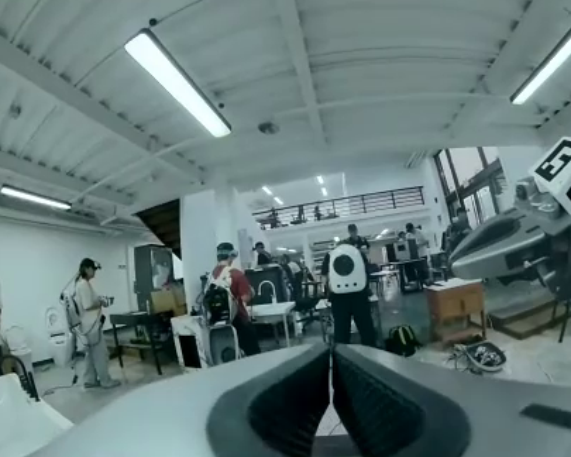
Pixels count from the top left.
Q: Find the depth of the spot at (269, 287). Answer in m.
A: 2.815 m
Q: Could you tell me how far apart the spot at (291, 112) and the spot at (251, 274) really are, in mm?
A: 2191 mm
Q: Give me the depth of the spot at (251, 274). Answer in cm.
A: 308.8 cm
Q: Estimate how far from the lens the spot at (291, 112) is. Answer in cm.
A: 191.8 cm
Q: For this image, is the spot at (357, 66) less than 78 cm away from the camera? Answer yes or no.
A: no
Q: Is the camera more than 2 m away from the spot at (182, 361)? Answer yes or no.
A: yes
